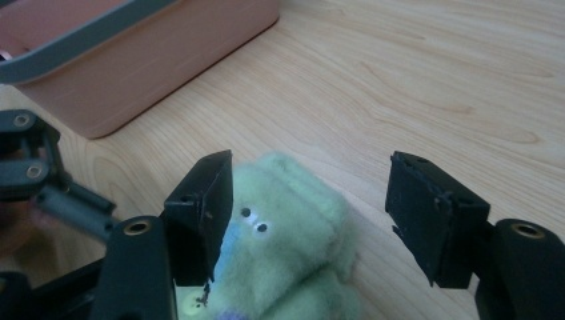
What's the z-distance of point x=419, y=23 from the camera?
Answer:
about 277 millimeters
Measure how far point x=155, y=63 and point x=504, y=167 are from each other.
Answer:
about 275 millimeters
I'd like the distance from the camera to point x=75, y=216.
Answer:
about 111 millimeters
